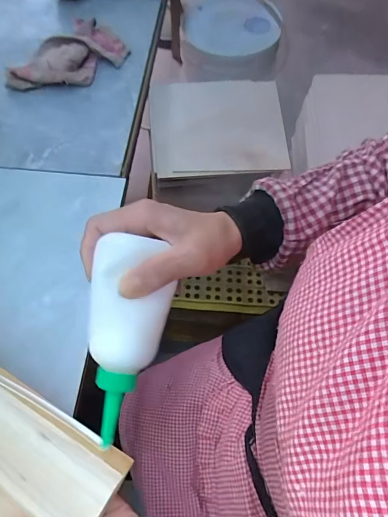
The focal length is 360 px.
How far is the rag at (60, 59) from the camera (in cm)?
54.7
